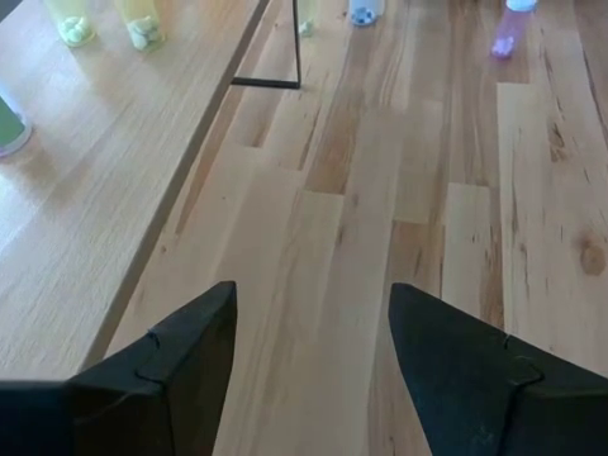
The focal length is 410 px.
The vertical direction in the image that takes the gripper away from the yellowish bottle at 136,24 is down.
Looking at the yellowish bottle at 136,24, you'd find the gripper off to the right in this shot.
